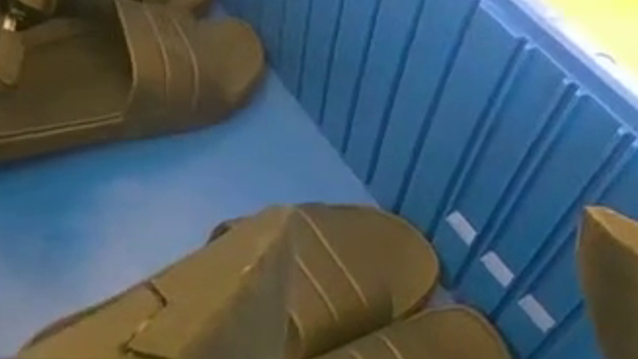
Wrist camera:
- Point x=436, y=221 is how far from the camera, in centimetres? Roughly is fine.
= 38
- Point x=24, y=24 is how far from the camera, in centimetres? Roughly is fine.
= 39
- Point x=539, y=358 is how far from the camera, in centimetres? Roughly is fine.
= 34
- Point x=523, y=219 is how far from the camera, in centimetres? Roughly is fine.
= 31
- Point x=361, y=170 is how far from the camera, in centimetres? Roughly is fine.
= 43
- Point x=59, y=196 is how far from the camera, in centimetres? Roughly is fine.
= 42
